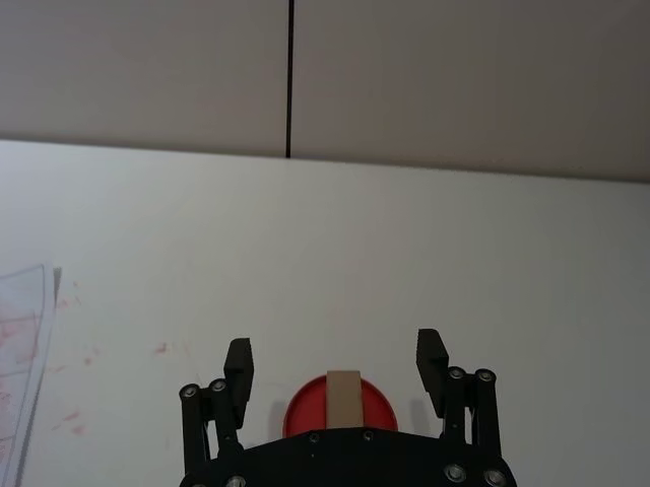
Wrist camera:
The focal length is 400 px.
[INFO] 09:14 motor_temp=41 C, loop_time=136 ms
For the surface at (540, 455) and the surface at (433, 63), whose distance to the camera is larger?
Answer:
The surface at (433, 63)
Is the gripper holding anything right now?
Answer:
Nothing, its jaws are open
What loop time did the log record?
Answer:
The log recorded a loop time of 136 ms.
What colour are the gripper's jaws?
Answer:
The gripper's jaws are black.
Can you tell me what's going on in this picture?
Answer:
An open robot gripper is positioned over a white surface, with a tan block on a round red object between its jaws and a marked sheet of paper off to the left.
